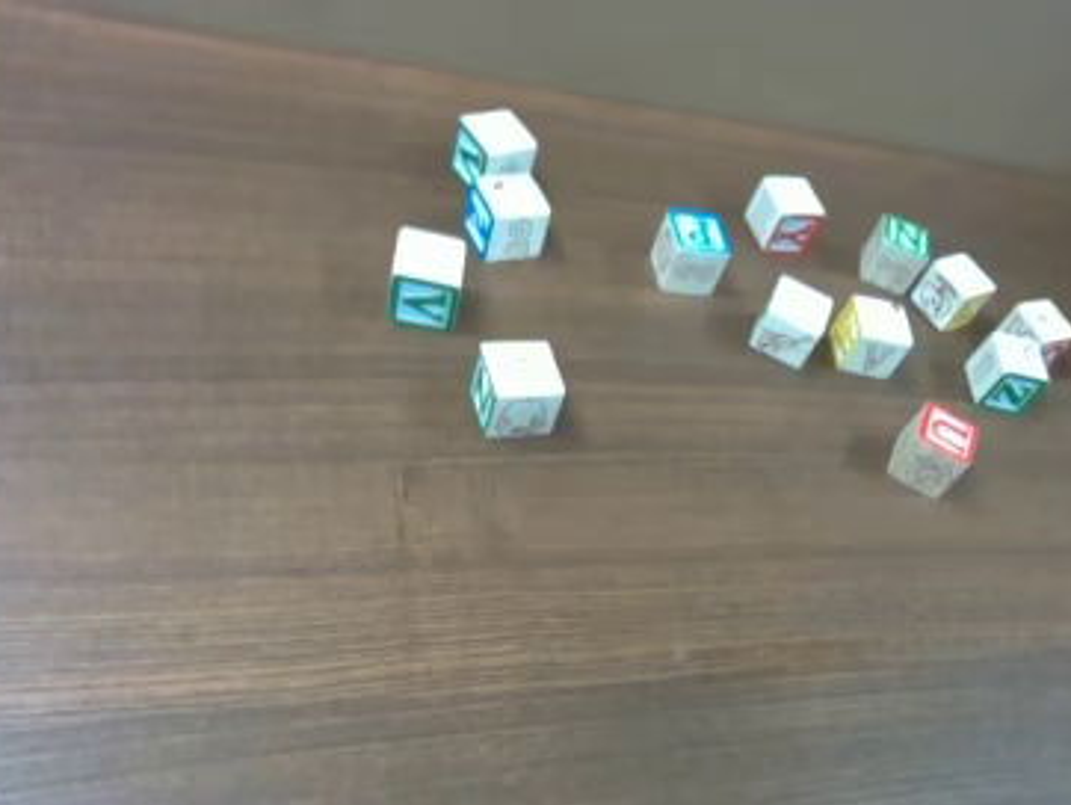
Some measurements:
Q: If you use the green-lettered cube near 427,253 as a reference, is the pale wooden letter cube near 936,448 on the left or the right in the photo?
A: right
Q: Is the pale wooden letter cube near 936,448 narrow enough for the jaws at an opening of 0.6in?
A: no
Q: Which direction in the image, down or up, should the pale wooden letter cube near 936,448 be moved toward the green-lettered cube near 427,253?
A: up
